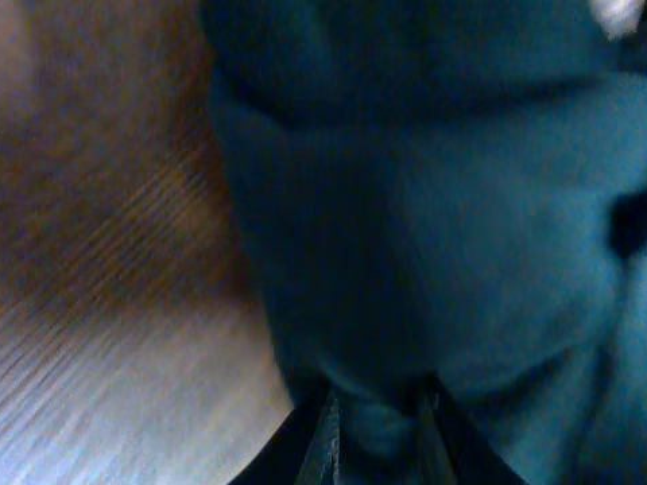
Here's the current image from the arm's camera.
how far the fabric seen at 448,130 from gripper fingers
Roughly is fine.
It measures 6 centimeters.
